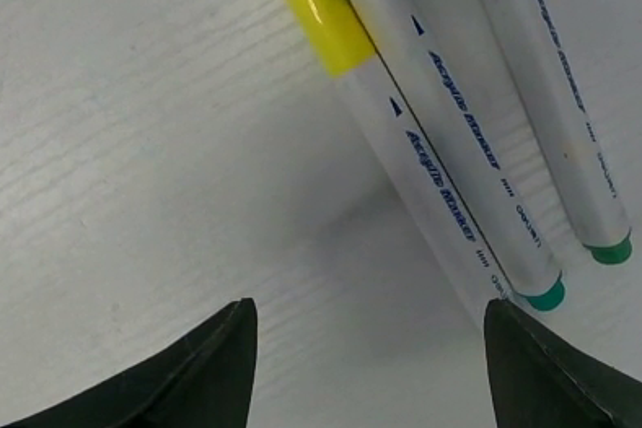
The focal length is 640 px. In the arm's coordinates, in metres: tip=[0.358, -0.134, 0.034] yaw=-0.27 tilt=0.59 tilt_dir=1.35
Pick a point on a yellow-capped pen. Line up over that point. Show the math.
Yellow-capped pen: at (338, 36)
Going straight down, the gripper lands at: (372, 249)
Error right in the picture ≈ -0.007 m
Error up in the picture ≈ 0.056 m
Picture right, in the arm's axes = (cos(yaw), sin(yaw)) = (cos(-0.27), sin(-0.27)) = (0.964, -0.267)
Picture up, in the arm's axes = (-sin(yaw), cos(yaw)) = (0.267, 0.964)
Move = error right × picture right + error up × picture up = -0.007 × (0.964, -0.267) + 0.056 × (0.267, 0.964) = (0.008, 0.056) m
New position = tip + move = (0.358, -0.134) + (0.008, 0.056) = (0.366, -0.078) m
Distance to move = √(0.008² + 0.056²) = 0.057 m
Already lined up (within 0.02 m)? 0.057 ≥ 0.02, so no
